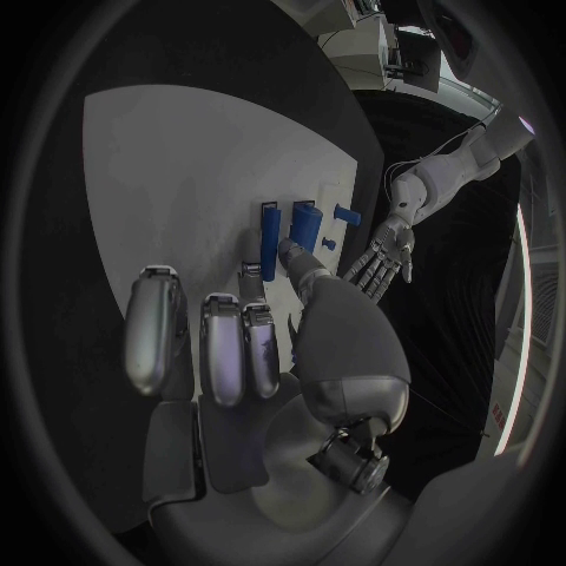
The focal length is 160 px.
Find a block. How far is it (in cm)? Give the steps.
Position in the image: (307, 224)
Edge pixels: (293, 224), (318, 230)
Apparent size = sqrt((318 - 293)^2 + (230 - 224)^2) = 26 px
Actual size ≈ 2.6 cm
Depth = focal length * actual size / apparent size = 160 * 2.6 / 26 = 16.0 cm
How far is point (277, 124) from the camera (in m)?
0.125
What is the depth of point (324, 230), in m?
0.256
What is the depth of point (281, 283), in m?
0.215
